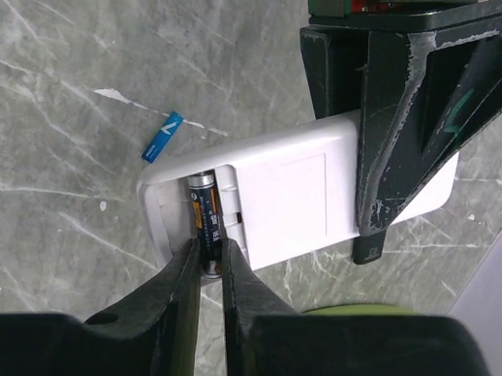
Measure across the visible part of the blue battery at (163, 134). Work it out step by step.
Real size ≈ 4.2 cm
Edge pixels: (146, 159), (179, 114)
Apparent size = √((179 - 146)² + (159 - 114)²) = 56 px
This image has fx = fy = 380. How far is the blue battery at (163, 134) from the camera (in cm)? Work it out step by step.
Depth = focal length · real size / apparent size = 380 · 4.2 / 56 = 28.5 cm
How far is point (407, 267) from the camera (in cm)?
51.1
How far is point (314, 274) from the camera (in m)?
0.441
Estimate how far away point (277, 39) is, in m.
0.298
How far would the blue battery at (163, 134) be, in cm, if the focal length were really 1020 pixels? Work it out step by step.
Depth = focal length · real size / apparent size = 1020 · 4.2 / 56 = 76.5 cm
